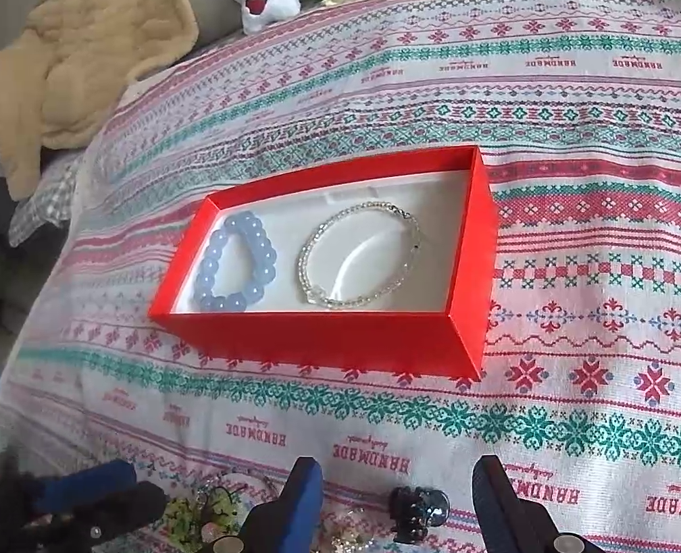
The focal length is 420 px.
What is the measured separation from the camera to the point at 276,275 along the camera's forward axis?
218 mm

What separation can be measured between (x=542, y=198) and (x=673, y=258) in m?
0.078

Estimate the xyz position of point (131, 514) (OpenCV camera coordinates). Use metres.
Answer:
(-0.093, 0.093, 0.139)

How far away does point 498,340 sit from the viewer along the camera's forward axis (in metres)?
0.177

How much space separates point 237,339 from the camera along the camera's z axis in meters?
0.212

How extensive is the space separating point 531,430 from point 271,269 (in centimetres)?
14.9

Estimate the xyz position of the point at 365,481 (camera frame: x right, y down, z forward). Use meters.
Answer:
(0.009, 0.088, 0.163)

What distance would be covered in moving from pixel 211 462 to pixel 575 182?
25.5cm

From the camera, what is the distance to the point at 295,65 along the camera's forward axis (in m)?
0.414

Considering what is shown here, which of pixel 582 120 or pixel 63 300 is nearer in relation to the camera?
pixel 582 120

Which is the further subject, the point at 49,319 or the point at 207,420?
the point at 49,319

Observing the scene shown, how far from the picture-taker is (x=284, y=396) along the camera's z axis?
0.206 m

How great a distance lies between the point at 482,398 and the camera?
0.539ft

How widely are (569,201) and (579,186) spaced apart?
0.037 feet

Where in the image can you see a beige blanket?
(85, 42)

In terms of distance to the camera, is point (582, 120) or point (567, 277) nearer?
point (567, 277)

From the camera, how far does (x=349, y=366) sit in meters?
0.202

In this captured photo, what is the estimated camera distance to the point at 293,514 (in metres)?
0.082
